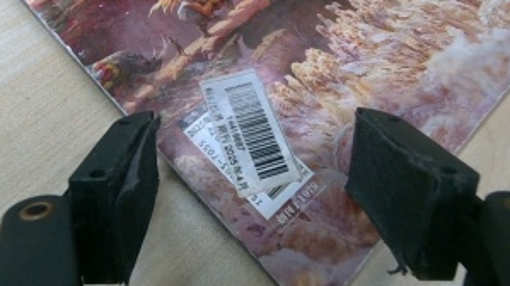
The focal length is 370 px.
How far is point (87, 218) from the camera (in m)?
0.065
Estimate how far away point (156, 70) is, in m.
0.122
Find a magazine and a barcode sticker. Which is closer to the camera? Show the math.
Magazine: at (249, 19), depth ≈ 13.3 cm
Barcode sticker: at (260, 164), depth ≈ 10.8 cm
Comparison: 10.8 < 13.3
Answer: barcode sticker
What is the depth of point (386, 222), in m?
0.078
